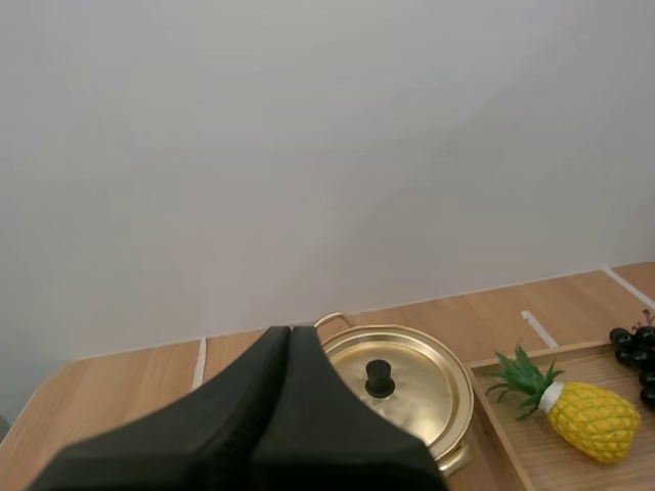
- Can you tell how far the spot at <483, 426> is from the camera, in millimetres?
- Maybe 403 millimetres.
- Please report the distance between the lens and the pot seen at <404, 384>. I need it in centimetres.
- Maybe 37.2 centimetres.
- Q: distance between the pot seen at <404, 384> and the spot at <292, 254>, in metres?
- Somewhere around 0.225 metres.
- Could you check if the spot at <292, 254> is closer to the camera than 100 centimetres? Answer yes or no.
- yes
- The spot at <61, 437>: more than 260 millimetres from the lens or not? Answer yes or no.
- yes
